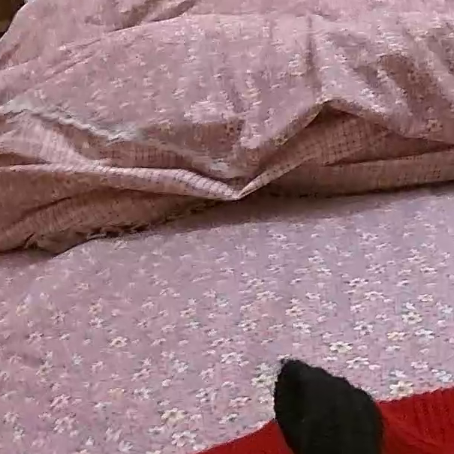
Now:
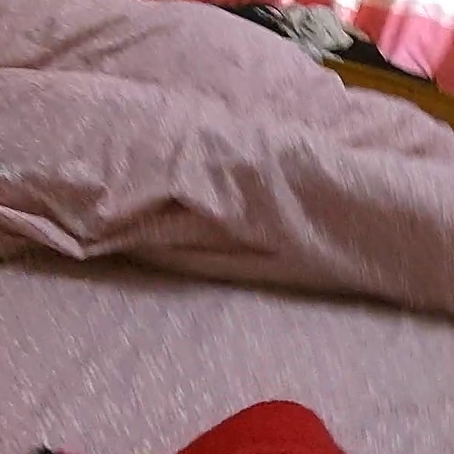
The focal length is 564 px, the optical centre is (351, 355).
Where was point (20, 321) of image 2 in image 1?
[190, 280]
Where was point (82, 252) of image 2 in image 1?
[236, 193]
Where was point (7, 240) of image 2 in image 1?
[144, 204]
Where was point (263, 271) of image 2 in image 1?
[443, 166]
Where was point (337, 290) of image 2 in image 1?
out of view
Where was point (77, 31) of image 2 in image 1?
out of view
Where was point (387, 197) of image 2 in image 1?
out of view
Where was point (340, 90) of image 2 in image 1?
out of view
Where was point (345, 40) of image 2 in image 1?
out of view
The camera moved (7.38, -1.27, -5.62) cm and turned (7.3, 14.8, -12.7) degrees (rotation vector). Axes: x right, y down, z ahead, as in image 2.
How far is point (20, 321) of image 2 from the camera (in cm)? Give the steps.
Same point in image 1: (190, 280)
Lens distortion: too large to triangulate
Depth by eye ≈ 40.7 cm
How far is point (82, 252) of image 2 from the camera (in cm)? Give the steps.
Same point in image 1: (236, 193)
Lens distortion: too large to triangulate
Depth by eye ≈ 49.6 cm
